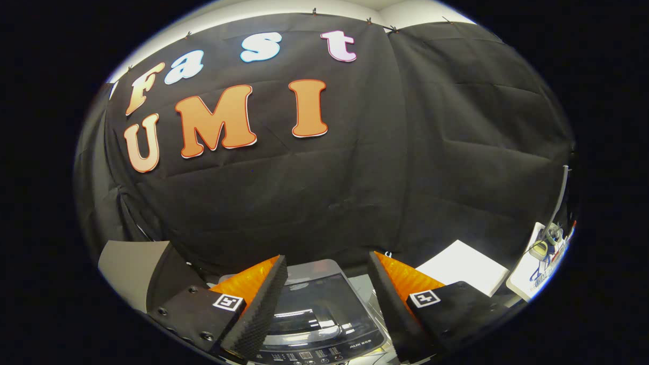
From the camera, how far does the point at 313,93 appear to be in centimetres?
77.8

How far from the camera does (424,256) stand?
3.616ft

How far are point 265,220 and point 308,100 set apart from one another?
0.760 metres

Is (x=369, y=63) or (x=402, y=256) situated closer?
(x=369, y=63)

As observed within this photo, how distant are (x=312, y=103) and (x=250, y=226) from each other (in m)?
0.820

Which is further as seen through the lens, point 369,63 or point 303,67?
point 369,63

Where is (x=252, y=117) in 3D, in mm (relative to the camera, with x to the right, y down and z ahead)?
(-338, -346, 700)

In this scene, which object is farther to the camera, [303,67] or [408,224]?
[408,224]

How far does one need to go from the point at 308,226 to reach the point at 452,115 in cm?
121.7

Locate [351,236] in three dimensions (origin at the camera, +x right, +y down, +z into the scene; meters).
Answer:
(0.191, 0.440, 1.161)

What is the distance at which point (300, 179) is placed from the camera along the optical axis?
903 mm

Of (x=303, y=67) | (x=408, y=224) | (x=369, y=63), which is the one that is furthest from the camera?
(x=408, y=224)

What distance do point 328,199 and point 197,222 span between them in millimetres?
796

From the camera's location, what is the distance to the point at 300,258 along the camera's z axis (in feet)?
3.442

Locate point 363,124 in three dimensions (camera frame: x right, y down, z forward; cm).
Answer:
(22.9, -39.3, 94.3)

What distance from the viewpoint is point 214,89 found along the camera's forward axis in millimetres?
559

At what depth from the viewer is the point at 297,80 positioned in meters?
0.720

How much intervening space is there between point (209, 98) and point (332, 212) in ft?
3.296

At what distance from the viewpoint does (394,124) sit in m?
1.015

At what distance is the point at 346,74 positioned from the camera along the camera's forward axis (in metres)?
0.815

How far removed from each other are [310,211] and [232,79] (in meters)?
0.923

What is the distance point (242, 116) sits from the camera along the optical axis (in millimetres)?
674

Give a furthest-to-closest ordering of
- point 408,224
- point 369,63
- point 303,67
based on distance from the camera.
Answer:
point 408,224, point 369,63, point 303,67
